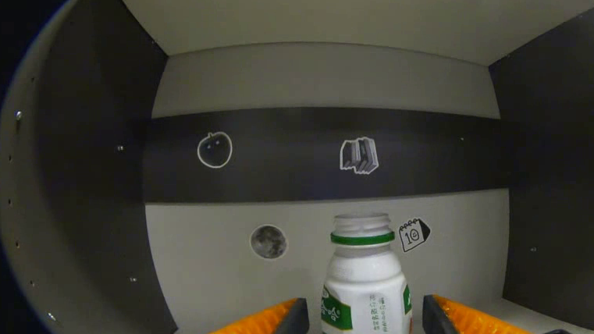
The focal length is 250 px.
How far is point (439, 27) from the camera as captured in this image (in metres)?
0.23

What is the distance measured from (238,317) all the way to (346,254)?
0.732 ft

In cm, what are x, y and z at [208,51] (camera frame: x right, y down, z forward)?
(-13.8, -18.4, 30.7)

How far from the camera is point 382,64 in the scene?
0.948ft

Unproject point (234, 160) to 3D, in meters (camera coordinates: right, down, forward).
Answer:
(-0.071, -0.009, 0.277)

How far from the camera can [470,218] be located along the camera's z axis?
254 millimetres

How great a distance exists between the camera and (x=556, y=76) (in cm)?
15.3

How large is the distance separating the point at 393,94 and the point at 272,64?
0.521 feet

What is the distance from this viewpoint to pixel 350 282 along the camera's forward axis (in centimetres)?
12.4

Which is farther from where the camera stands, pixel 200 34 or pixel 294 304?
pixel 200 34

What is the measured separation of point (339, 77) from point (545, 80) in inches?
10.57

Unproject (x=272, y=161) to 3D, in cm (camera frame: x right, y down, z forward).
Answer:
(-2.8, -0.6, 27.4)

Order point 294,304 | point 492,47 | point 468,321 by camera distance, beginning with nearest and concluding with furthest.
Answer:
1. point 468,321
2. point 294,304
3. point 492,47

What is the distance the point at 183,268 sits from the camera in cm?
26.6

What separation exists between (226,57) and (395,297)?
350mm

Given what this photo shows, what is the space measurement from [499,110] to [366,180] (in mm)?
248

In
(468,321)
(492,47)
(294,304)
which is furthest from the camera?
(492,47)

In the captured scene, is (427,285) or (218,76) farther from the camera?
(218,76)

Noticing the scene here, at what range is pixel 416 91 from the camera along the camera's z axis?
28.0cm

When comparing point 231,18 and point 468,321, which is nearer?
point 468,321

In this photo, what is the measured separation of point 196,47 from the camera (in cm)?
30.2

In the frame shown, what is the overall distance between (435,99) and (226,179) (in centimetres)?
27.9

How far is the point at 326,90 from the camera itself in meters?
0.28
